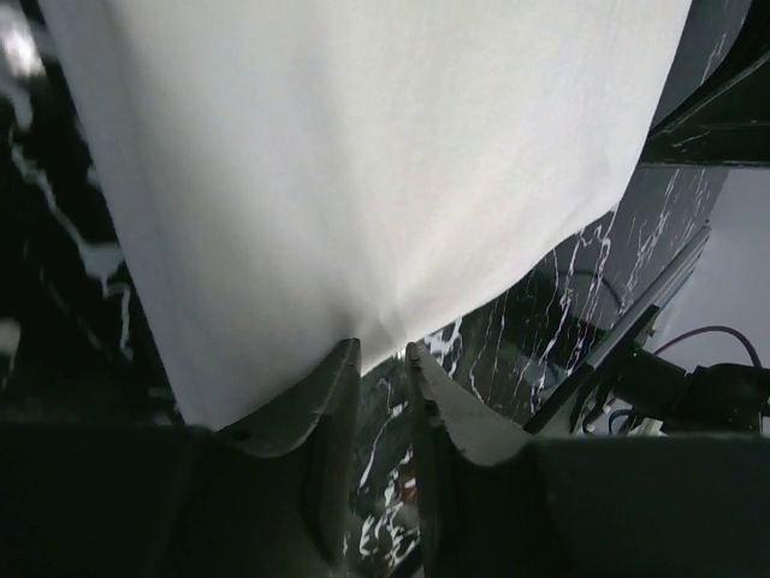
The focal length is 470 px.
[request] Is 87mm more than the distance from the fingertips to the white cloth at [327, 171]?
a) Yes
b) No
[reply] a)
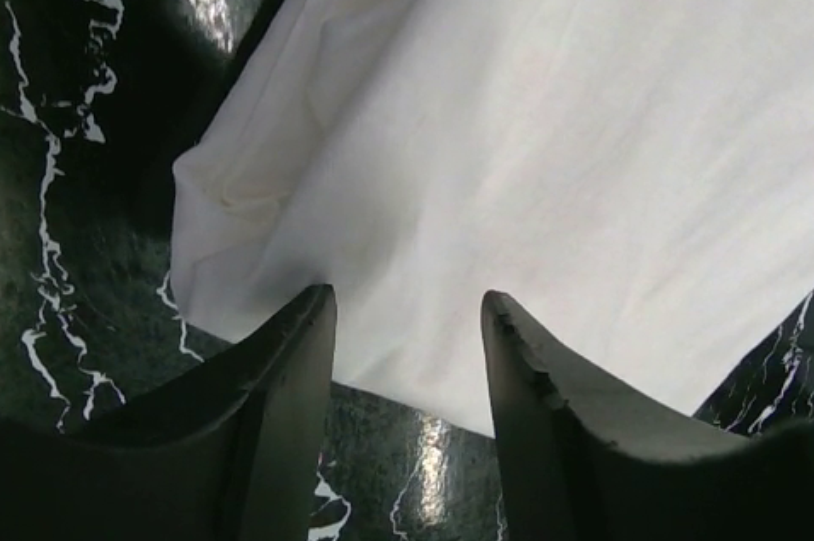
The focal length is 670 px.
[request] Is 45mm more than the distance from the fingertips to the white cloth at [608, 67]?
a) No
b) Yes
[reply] a)
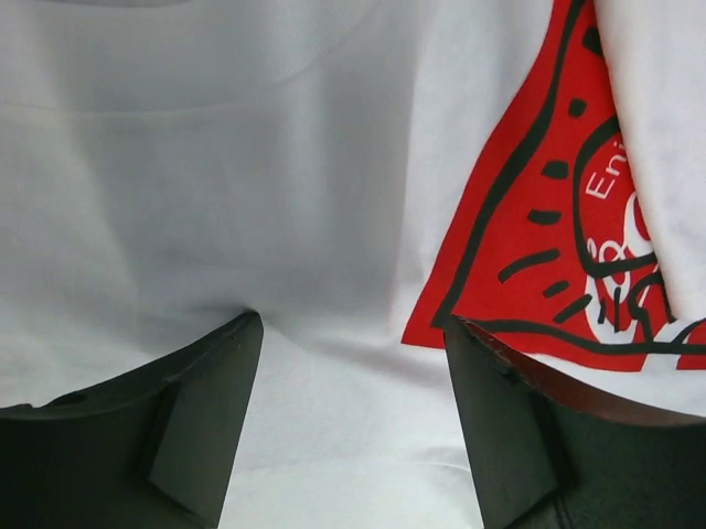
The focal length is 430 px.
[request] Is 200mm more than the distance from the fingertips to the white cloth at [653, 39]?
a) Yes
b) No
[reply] a)
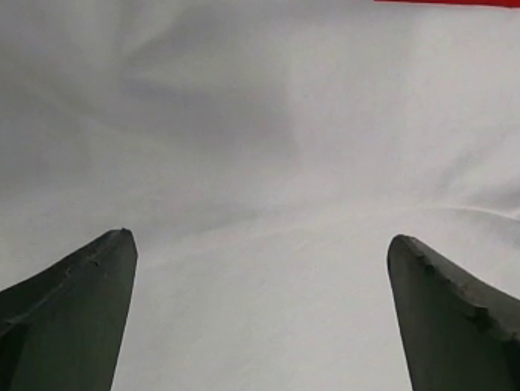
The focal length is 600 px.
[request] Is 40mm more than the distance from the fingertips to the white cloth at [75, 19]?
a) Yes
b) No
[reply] b)
